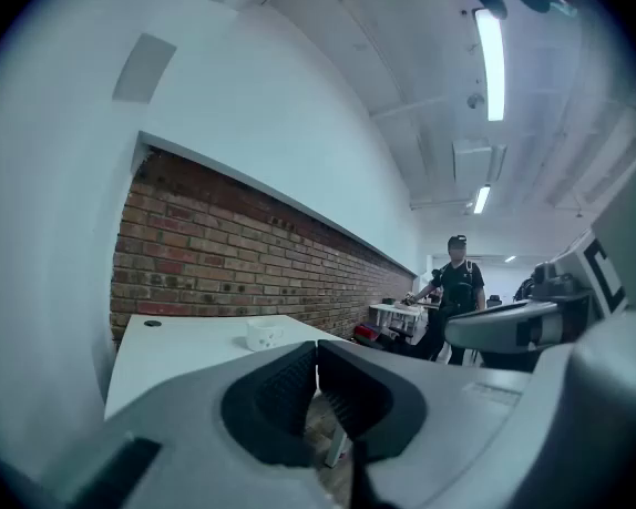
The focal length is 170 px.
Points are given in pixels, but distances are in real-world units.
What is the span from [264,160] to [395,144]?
2.489 meters

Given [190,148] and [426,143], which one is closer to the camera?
[190,148]

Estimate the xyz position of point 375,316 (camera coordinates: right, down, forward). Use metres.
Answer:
(0.775, 0.831, 2.114)

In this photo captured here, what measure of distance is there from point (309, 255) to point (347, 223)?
409 millimetres

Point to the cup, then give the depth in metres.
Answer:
(263,335), 0.482 metres

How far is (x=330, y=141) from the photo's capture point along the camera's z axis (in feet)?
3.773

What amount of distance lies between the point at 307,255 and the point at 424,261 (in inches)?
175.20

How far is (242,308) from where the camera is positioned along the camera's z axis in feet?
2.665

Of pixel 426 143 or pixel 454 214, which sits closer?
pixel 426 143

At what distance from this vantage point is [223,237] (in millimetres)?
743

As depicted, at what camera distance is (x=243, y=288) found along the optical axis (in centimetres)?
82.2

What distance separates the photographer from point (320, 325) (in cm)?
132.8

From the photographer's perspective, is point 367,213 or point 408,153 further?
point 408,153

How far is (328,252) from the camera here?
1.396m

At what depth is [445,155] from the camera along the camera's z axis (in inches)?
85.58

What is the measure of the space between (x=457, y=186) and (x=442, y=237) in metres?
1.645

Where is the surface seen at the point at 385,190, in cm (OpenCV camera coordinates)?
(88.8, -85.5, 208.5)

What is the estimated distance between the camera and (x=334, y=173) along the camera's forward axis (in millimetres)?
1186
